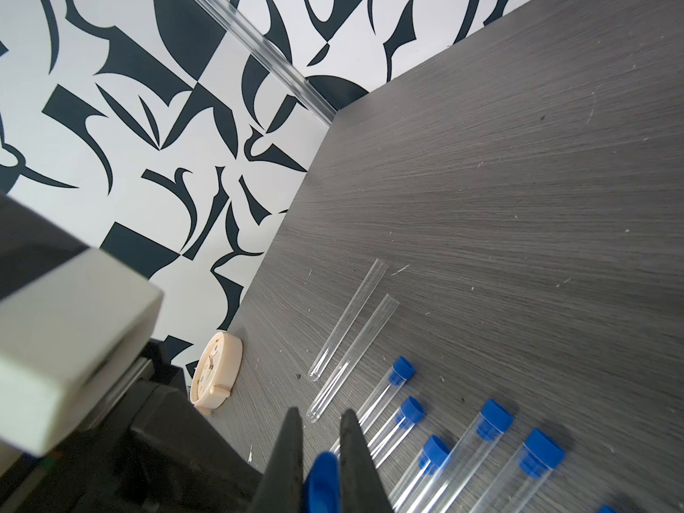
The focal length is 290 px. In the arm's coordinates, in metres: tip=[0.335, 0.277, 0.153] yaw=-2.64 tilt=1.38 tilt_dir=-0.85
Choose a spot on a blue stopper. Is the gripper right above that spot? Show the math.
Blue stopper: pixel (322, 485)
Spot straight below the gripper: (333, 422)
Gap right in the image ≈ 0.018 m, after correcting for the viewing angle (in raw pixels, the point is left of the landing spot)
Gap up in the image ≈ -0.020 m
Image right, in the arm's axes = (cos(yaw), sin(yaw)) = (cos(-2.64), sin(-2.64)) = (-0.877, -0.481)
Image up, in the arm's axes = (-sin(yaw), cos(yaw)) = (0.481, -0.877)
Move = gap right · image right + gap up · image up = 0.018 · (-0.877, -0.481) + (-0.020) · (0.481, -0.877) = (-0.025, 0.009) m
New position = tip + move = (0.335, 0.277) + (-0.025, 0.009) = (0.310, 0.286) m
Length of the move = √((-0.025)² + 0.009²) = 0.027 m
Lined up (within 0.02 m)? 0.027 ≥ 0.02, so no
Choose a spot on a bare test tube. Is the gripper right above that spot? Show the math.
Bare test tube: pixel (378, 268)
Spot straight below the gripper: (333, 422)
Gap right in the image ≈ -0.070 m, after correcting for the viewing angle (in raw pixels, the point is right of the landing spot)
Gap up in the image ≈ 0.208 m
Image right, in the arm's axes = (cos(yaw), sin(yaw)) = (cos(-2.64), sin(-2.64)) = (-0.877, -0.481)
Image up, in the arm's axes = (-sin(yaw), cos(yaw)) = (0.481, -0.877)
Move = gap right · image right + gap up · image up = -0.070 · (-0.877, -0.481) + 0.208 · (0.481, -0.877) = (0.161, -0.149) m
New position = tip + move = (0.335, 0.277) + (0.161, -0.149) = (0.496, 0.128) m
Length of the move = √(0.161² + (-0.149)²) = 0.219 m
Lined up (within 0.02 m)? 0.219 ≥ 0.02, so no
